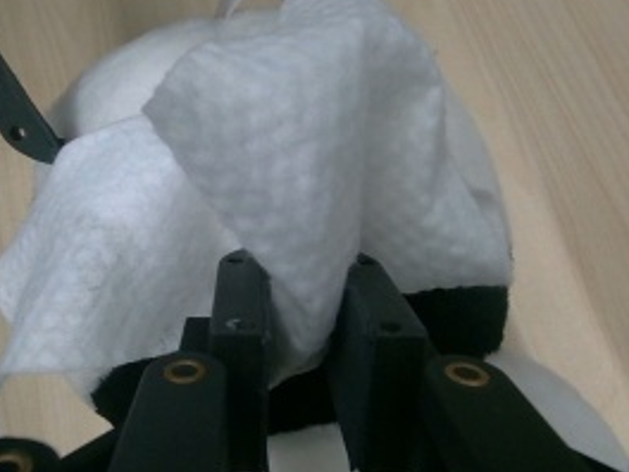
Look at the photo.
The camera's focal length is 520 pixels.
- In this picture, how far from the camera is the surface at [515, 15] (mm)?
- 285 mm
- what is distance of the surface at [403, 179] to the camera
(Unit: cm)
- 9.9 cm
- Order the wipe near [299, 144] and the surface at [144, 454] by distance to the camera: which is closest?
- the surface at [144, 454]
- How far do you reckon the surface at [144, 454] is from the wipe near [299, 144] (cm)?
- 4.8 cm
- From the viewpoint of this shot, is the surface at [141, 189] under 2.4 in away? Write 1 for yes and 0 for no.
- 0
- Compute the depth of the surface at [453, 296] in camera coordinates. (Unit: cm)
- 12.3 cm
